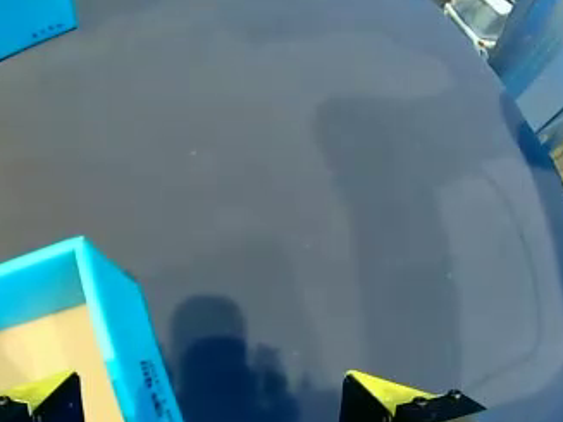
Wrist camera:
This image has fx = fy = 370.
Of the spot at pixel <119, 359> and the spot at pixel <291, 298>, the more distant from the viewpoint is the spot at pixel <291, 298>.
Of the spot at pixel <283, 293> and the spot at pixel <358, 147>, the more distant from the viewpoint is the spot at pixel <358, 147>.
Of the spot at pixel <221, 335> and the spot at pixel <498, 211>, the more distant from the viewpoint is the spot at pixel <498, 211>.
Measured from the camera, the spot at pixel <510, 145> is 48.0 cm away.
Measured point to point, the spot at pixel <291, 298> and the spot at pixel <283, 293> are 1.0 cm apart.
